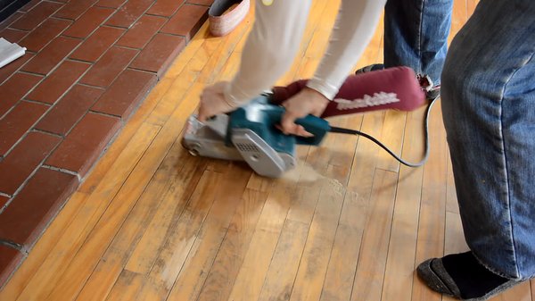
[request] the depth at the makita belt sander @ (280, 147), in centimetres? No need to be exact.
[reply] 142 cm
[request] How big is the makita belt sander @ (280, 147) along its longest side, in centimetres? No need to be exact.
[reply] 53 cm
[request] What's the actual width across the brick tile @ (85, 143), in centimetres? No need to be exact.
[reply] 9 cm
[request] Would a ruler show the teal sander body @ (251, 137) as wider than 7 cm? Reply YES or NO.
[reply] YES
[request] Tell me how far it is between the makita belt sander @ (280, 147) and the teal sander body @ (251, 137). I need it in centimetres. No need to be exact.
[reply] 8 cm
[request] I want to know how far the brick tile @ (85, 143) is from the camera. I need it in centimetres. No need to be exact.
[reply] 158 cm
